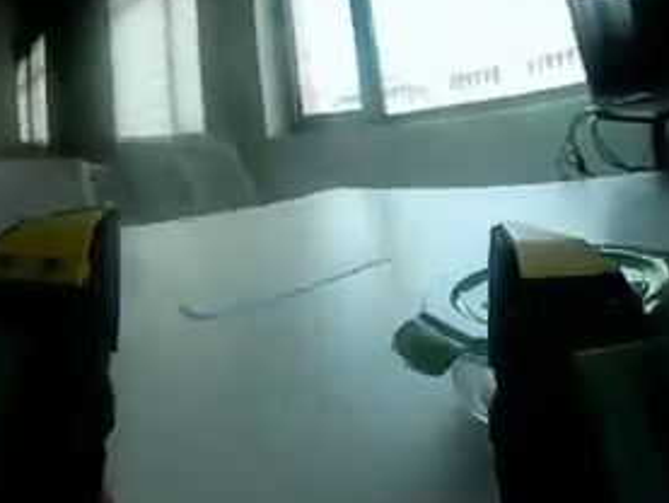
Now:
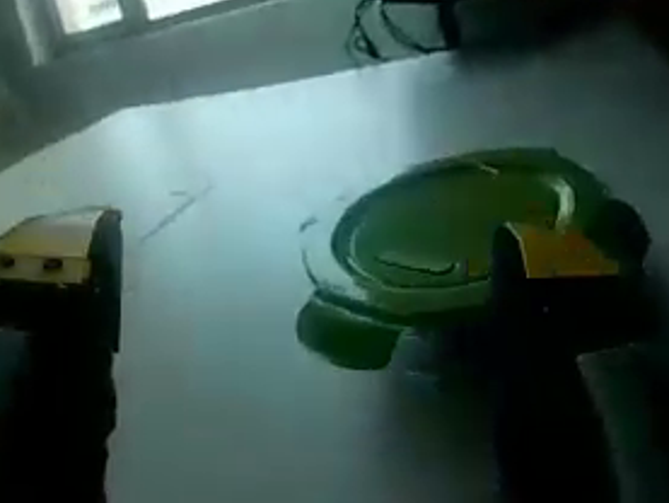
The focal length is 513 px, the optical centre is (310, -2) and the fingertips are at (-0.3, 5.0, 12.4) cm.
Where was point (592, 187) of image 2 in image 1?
out of view
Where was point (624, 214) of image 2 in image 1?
out of view
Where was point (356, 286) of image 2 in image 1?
[461, 321]
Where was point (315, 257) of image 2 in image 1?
[432, 299]
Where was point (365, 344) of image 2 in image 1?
[443, 360]
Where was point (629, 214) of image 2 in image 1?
out of view
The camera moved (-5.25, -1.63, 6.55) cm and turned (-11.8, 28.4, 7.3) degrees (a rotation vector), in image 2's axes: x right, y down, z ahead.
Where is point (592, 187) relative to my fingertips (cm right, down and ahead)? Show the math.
Same point in image 1: out of view, so can't triangulate
Estimated depth: about 22.6 cm
Right of the camera: about 14.9 cm
Down from the camera: about 9.9 cm
Offset = (right, down, depth) - fingertips = (14.9, 9.9, 22.6) - (-0.3, 5.0, 12.4) = (15.2, 4.9, 10.2) cm
Would closing now pinch that exact spot? no
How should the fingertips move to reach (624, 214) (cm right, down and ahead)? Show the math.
Same point in image 1: out of view, so can't triangulate
Estimated depth: about 19.8 cm
Right of the camera: about 15.3 cm
Down from the camera: about 10.5 cm
Offset = (right, down, depth) - fingertips = (15.3, 10.5, 19.8) - (-0.3, 5.0, 12.4) = (15.6, 5.5, 7.4) cm
Would closing now pinch that exact spot? no
